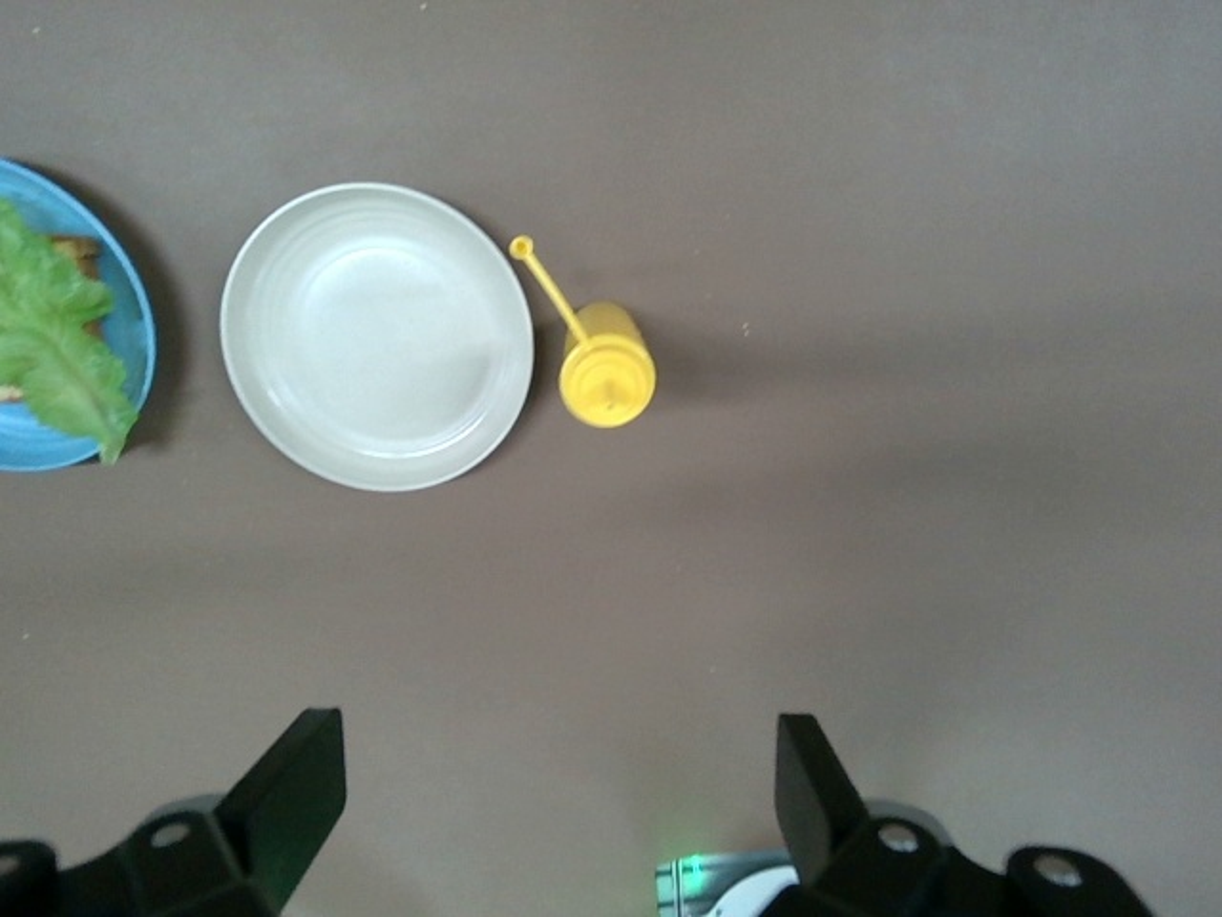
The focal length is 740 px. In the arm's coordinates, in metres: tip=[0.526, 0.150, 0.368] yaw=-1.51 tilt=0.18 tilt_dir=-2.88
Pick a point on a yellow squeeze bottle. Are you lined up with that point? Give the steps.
Yellow squeeze bottle: pixel (608, 377)
Spot straight below the gripper: (574, 392)
Error right in the picture ≈ 0.018 m
Error up in the picture ≈ 0.039 m
Picture right, in the arm's axes = (cos(yaw), sin(yaw)) = (cos(-1.51), sin(-1.51)) = (0.061, -0.998)
Picture up, in the arm's axes = (-sin(yaw), cos(yaw)) = (0.998, 0.061)
Move = error right × picture right + error up × picture up = 0.018 × (0.061, -0.998) + 0.039 × (0.998, 0.061) = (0.040, -0.016) m
New position = tip + move = (0.526, 0.150) + (0.040, -0.016) = (0.566, 0.134) m
Length of the move = √(0.040² + (-0.016)²) = 0.043 m
Lined up (within 0.02 m)? 0.043 ≥ 0.02, so no
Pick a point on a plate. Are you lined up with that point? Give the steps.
Plate: pixel (379, 342)
Spot straight below the gripper: (574, 392)
Error right in the picture ≈ -0.131 m
Error up in the picture ≈ 0.039 m
Picture right, in the arm's axes = (cos(yaw), sin(yaw)) = (cos(-1.51), sin(-1.51)) = (0.061, -0.998)
Picture up, in the arm's axes = (-sin(yaw), cos(yaw)) = (0.998, 0.061)
Move = error right × picture right + error up × picture up = -0.131 × (0.061, -0.998) + 0.039 × (0.998, 0.061) = (0.031, 0.133) m
New position = tip + move = (0.526, 0.150) + (0.031, 0.133) = (0.557, 0.283) m
Length of the move = √(0.031² + 0.133²) = 0.137 m
Lined up (within 0.02 m)? 0.137 ≥ 0.02, so no
